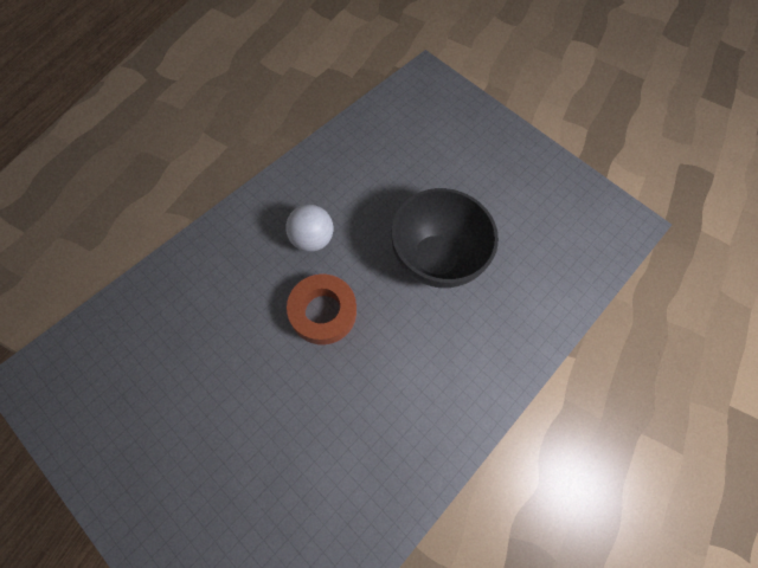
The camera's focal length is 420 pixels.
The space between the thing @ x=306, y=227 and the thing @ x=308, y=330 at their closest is 1.0 inches.
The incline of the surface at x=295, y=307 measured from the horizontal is 0°.
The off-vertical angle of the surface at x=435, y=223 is 45°.
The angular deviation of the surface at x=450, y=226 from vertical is 46°.
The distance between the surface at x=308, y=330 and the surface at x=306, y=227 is 3.5 inches.
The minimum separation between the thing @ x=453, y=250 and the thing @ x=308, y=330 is 1.9 inches.
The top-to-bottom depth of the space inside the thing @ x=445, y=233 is 1.7 inches.
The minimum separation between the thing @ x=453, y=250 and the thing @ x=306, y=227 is 2.2 inches.
